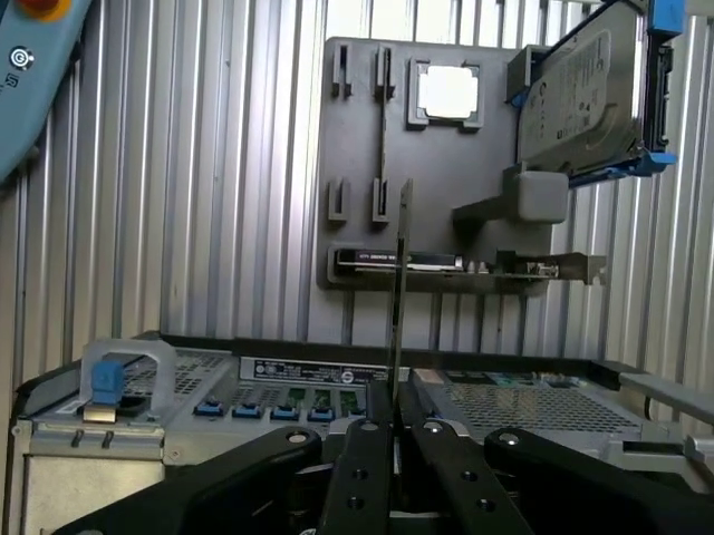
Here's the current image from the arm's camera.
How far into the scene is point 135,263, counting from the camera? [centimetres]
Estimated at 37.3 cm.
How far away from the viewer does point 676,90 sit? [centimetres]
Roughly 40.8 cm from the viewpoint.
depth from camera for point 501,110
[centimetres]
Point 501,110 sits about 38.9 cm away.
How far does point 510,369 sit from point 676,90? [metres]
Best guess: 0.306 m.
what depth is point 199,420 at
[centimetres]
It's roughly 22.8 cm from the lens.
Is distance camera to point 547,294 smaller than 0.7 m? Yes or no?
yes
